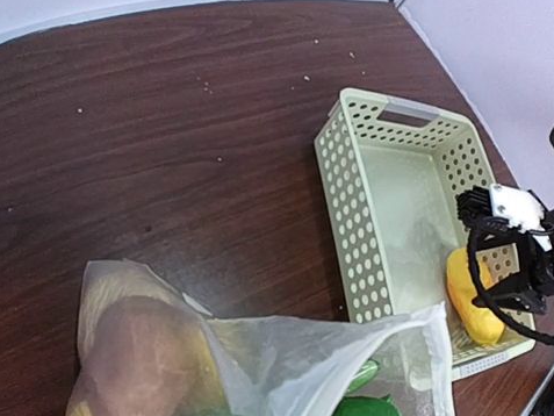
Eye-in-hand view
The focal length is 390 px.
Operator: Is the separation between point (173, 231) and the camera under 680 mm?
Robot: yes
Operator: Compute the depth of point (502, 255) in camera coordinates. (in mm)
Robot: Maybe 388 mm.
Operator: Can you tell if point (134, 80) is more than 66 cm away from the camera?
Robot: no
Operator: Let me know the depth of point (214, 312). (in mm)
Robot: Maybe 327 mm.
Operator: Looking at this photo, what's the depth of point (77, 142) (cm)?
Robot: I'd say 34.0 cm.
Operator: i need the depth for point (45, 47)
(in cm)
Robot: I'd say 36.7 cm.
